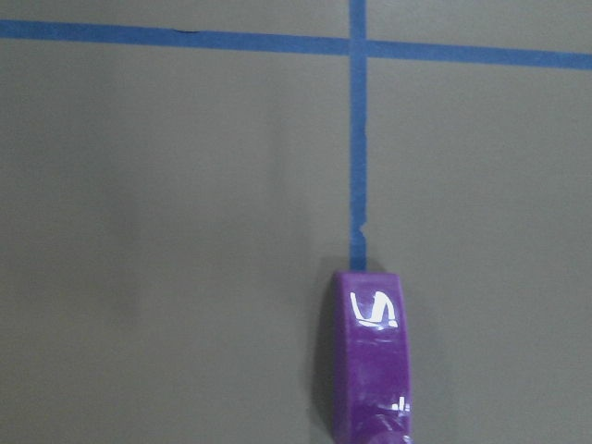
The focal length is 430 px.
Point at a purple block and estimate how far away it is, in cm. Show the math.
Pixel: (373, 384)
Edges: (336, 357), (408, 357)
Apparent span = 408 - 336 = 72 px
True span ≈ 3.6 cm
Depth = focal length * true span / apparent span = 430 * 3.6 / 72 = 21.5 cm
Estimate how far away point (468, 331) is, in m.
0.249
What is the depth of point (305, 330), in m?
0.240
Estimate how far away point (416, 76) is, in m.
0.251
